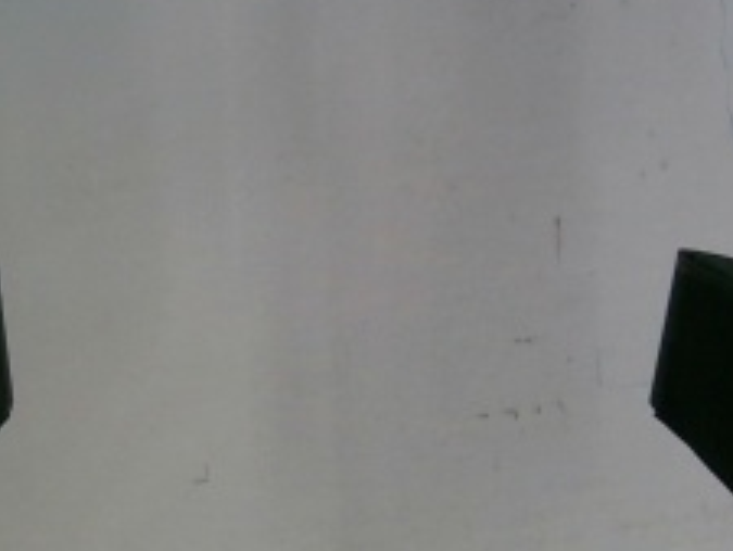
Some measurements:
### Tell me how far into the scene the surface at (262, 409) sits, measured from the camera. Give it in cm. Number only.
26.0

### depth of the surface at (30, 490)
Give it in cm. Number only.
25.2

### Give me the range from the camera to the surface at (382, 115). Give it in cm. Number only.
24.8

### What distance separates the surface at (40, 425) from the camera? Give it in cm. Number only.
24.9

